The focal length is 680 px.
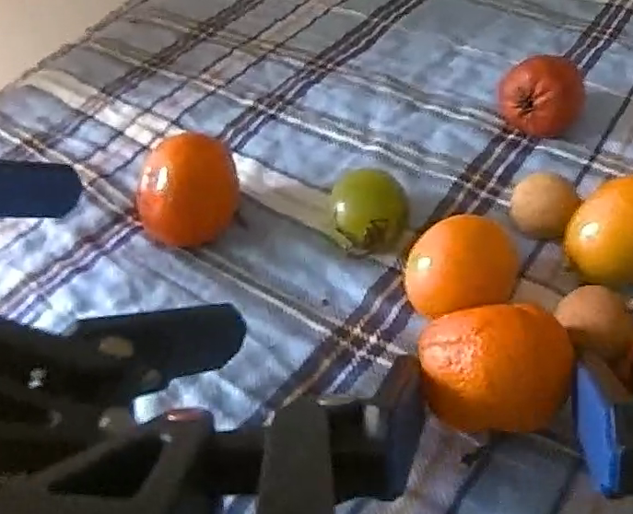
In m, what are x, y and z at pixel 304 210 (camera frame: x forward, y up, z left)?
(0.248, 0.017, 0.004)

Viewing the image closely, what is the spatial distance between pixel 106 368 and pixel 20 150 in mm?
207

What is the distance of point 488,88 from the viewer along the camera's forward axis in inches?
11.32

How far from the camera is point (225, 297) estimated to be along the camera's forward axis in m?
0.22

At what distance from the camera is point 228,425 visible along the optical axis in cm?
18.1

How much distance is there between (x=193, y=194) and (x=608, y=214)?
0.13 m

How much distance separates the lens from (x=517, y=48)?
30.7 cm

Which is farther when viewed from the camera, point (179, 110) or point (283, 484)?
point (179, 110)

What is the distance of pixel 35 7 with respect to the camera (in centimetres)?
49.2

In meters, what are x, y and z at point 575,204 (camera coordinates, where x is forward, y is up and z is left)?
(0.207, 0.016, -0.082)

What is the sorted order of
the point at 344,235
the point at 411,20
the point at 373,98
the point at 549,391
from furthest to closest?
the point at 411,20 → the point at 373,98 → the point at 344,235 → the point at 549,391

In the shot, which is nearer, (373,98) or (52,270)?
(52,270)

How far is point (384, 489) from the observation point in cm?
9.7

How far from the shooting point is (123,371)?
0.14 m

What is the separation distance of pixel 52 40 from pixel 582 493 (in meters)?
0.52

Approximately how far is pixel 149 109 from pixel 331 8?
118 millimetres

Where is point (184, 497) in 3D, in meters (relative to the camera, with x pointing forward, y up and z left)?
(0.076, -0.028, 0.017)

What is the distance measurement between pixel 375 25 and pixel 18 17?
0.32 m

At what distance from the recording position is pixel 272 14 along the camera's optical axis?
36.6 centimetres

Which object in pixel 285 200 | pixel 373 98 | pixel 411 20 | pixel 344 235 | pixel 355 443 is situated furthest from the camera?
pixel 411 20

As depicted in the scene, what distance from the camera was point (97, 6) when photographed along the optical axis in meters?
0.53

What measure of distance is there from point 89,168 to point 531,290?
19.0 cm

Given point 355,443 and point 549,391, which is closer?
point 355,443
